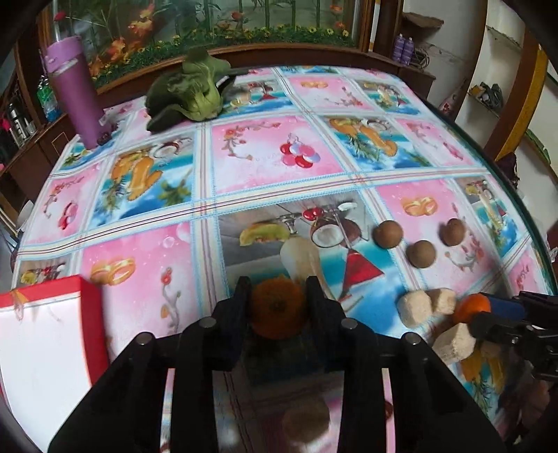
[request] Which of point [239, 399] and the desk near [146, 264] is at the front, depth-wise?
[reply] point [239, 399]
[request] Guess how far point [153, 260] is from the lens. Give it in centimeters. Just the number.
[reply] 14.0
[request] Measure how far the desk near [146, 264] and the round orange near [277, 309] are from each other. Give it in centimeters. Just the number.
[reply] 10.6
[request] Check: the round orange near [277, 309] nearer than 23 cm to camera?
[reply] yes
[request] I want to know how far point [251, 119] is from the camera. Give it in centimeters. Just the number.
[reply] 24.8
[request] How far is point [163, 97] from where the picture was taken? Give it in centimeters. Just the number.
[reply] 18.8
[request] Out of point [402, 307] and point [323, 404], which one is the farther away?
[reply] point [402, 307]
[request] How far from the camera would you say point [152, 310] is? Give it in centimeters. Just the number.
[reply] 12.0
